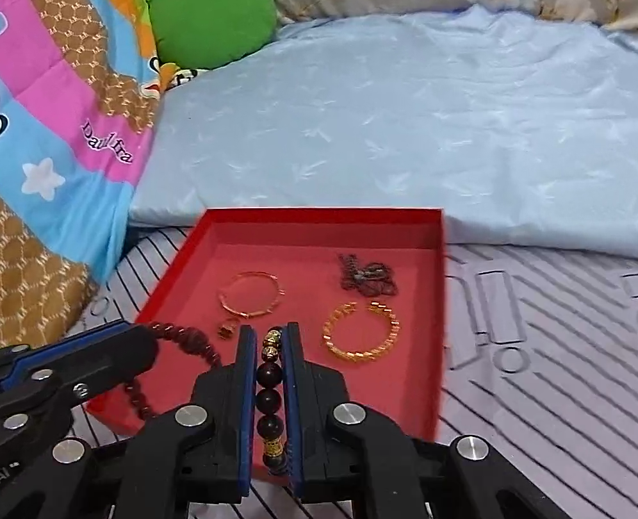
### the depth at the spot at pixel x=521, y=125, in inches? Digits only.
17.7

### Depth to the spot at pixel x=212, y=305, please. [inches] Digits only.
14.4

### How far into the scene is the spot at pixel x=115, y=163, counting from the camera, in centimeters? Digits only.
51.0

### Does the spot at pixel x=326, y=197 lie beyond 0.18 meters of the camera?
yes

